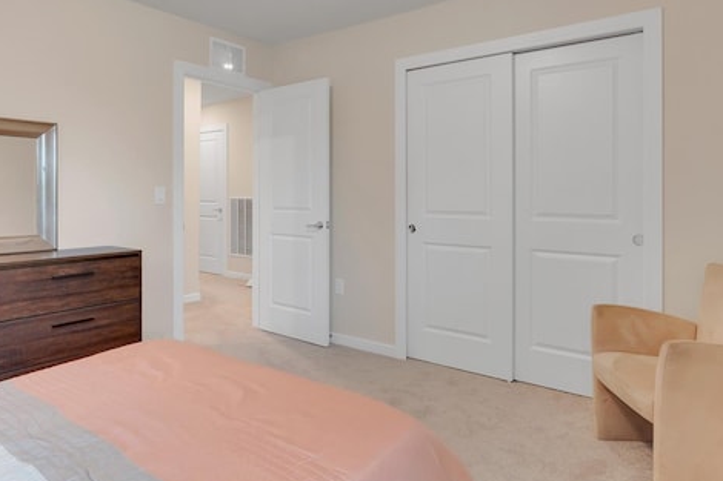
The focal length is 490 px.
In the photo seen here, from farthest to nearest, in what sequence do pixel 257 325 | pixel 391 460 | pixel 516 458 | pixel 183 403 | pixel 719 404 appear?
pixel 257 325, pixel 516 458, pixel 719 404, pixel 183 403, pixel 391 460

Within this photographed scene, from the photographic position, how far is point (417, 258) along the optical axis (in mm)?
3448

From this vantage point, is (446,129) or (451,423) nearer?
(451,423)

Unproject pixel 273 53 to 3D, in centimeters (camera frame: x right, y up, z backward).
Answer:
(-76, 162, -412)

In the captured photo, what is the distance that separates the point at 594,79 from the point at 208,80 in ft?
8.69

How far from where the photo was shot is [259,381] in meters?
1.41

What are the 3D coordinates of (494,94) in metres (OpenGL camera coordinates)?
(0.83, 0.92, -3.03)

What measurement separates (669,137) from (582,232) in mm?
661

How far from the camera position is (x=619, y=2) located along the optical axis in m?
2.59

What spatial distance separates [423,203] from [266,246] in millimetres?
1488

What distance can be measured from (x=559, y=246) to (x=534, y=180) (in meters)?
0.42

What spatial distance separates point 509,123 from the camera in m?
2.98

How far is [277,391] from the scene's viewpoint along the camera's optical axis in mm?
1351

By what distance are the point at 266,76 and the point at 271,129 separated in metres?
0.48

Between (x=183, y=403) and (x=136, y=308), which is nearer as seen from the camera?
(x=183, y=403)

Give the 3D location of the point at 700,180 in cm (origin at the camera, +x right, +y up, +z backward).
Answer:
(169, 30, -244)

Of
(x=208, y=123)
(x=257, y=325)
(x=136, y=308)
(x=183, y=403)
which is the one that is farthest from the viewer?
(x=208, y=123)

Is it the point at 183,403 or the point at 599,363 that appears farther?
the point at 599,363

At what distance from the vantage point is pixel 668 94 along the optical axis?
8.15 ft

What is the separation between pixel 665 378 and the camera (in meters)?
1.81

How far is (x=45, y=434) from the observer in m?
1.08

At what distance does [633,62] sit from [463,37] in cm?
103

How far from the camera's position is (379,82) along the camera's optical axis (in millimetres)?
3528
